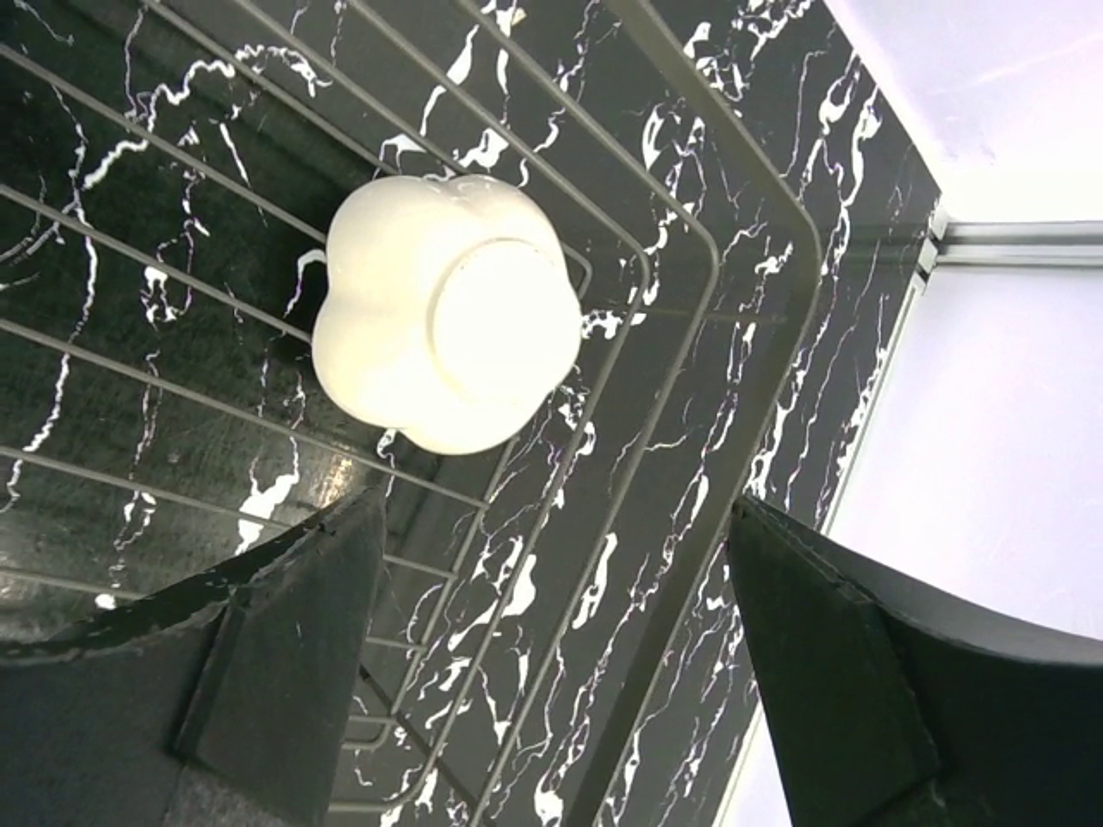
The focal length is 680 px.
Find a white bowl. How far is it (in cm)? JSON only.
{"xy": [450, 323], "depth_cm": 19.5}
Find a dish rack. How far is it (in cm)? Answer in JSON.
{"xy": [721, 119], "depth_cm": 17.8}
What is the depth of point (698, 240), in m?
0.347
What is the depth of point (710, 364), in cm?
37.3
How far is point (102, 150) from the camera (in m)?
0.189
